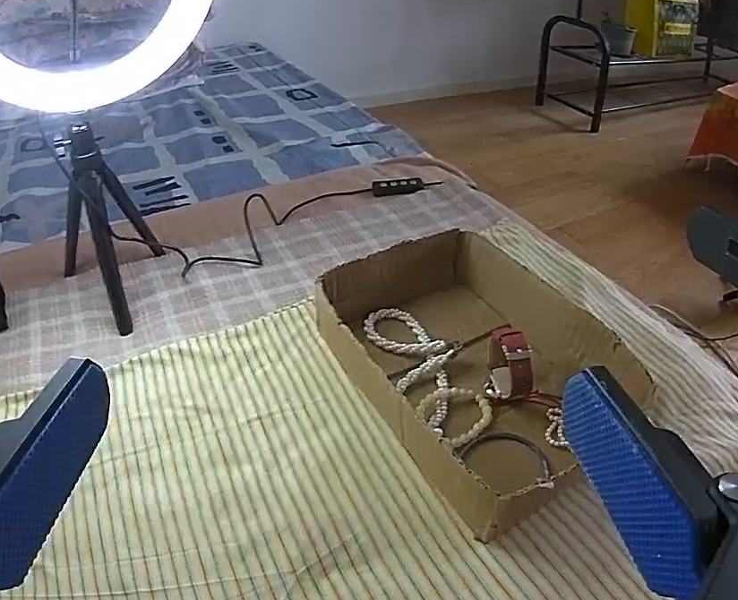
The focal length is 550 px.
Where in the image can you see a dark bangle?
(503,451)

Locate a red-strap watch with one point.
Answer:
(510,362)

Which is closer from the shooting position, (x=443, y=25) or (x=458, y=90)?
(x=443, y=25)

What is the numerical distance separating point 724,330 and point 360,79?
4.793ft

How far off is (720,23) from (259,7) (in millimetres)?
2033

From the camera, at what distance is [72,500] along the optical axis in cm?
34.6

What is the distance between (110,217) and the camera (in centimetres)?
69.6

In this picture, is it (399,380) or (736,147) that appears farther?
(736,147)

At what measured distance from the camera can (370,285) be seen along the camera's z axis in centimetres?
50.6

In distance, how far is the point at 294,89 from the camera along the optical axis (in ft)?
3.86

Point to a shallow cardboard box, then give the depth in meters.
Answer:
[555,304], 0.459 meters

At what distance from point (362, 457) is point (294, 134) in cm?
69.3

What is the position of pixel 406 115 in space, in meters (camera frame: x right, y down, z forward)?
(0.137, -0.650, 1.885)

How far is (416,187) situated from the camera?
0.73m

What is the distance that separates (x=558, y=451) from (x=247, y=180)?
584 millimetres

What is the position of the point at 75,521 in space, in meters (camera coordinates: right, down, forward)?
(-0.202, 0.167, 0.333)

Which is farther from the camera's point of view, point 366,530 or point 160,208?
point 160,208

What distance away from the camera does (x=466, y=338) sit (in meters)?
0.49

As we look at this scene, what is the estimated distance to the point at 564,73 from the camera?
7.194 feet

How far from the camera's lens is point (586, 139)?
1.75 meters
